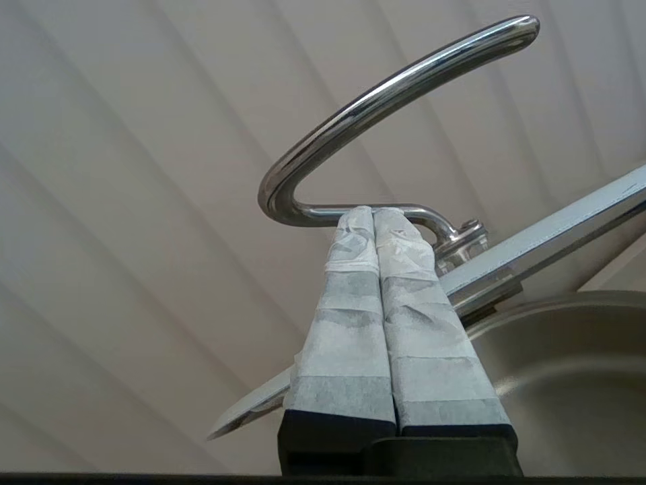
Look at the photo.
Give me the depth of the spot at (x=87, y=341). Somewhere near 38.0cm.
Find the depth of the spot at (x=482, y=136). Its depth is about 42.9cm.
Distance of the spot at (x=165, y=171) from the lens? Roughly 35.8cm from the viewpoint.
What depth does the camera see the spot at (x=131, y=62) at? Roughly 32.9cm.
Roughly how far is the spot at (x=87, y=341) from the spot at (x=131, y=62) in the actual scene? Estimated: 23.1cm.
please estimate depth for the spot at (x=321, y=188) It's roughly 39.9cm from the lens.
